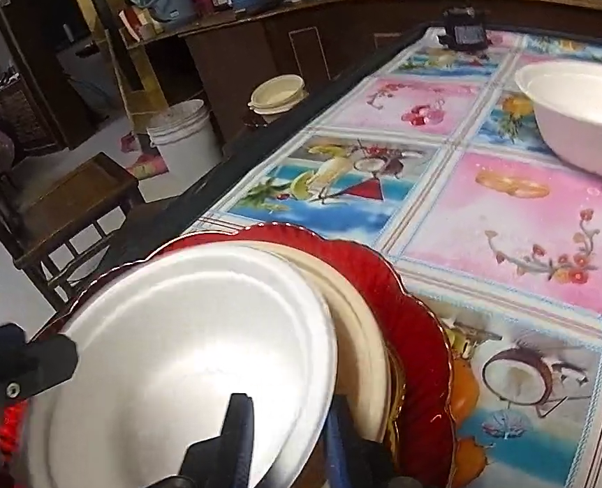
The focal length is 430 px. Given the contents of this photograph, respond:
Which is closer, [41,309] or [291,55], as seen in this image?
[291,55]

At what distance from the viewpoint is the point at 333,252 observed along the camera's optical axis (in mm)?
188

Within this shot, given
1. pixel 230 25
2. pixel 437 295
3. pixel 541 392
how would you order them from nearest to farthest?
pixel 541 392
pixel 437 295
pixel 230 25

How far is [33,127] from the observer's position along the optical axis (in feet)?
10.788

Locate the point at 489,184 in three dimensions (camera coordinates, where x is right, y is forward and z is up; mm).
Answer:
(130, 277, 44)

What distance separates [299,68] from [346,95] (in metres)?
1.141

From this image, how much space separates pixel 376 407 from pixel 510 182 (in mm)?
220

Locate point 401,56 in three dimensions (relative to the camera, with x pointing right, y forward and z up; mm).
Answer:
(138, 539, 260)

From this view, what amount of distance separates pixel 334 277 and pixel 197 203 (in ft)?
0.709

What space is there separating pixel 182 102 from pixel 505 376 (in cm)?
205.5

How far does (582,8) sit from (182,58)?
178.2 centimetres

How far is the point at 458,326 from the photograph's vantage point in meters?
0.197

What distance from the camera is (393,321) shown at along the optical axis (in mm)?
158

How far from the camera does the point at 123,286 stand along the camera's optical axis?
0.175 meters

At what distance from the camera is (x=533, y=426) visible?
14.7cm

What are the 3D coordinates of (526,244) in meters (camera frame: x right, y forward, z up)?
(0.132, 0.227, 0.003)

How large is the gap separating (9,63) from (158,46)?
9.327 ft

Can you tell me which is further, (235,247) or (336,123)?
(336,123)

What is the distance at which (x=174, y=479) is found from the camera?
0.074 m

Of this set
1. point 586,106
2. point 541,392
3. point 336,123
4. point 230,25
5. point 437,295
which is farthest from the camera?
point 230,25

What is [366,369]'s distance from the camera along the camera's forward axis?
0.128 metres

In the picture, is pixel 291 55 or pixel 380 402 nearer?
pixel 380 402

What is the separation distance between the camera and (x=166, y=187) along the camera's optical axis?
2.044 metres
